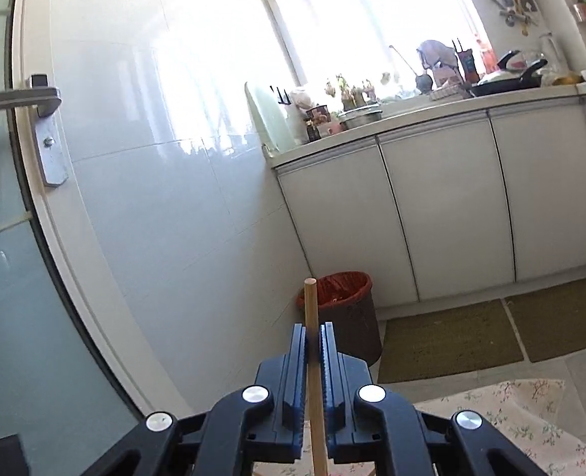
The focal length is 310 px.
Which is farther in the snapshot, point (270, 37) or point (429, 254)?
point (270, 37)

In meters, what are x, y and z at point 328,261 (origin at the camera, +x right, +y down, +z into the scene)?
(0.140, 0.093, 1.215)

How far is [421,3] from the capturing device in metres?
1.245

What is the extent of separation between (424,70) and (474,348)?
1348mm

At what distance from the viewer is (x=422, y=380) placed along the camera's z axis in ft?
2.758

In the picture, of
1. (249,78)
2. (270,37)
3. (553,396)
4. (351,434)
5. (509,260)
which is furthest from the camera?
(270,37)

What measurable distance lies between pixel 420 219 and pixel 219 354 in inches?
31.11

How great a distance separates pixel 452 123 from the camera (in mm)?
876

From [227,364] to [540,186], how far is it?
114.3 centimetres

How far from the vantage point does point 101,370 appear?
0.342m

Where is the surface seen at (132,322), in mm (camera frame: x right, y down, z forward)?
(-235, 118, 395)

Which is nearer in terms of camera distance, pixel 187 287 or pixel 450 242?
pixel 187 287

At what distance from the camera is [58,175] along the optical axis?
1.051 feet

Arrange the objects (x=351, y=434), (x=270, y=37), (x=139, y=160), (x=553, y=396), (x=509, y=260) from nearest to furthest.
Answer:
(x=351, y=434) → (x=553, y=396) → (x=139, y=160) → (x=509, y=260) → (x=270, y=37)

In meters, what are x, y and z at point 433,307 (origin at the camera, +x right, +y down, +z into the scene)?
(0.564, 0.276, 1.137)

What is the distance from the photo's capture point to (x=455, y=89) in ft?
3.797

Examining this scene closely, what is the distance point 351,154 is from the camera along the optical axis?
3.412ft

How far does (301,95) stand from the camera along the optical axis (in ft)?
5.014

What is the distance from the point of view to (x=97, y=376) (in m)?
0.333

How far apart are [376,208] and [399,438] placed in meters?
1.059

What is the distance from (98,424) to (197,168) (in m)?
0.651

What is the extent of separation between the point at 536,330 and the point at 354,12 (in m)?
1.791
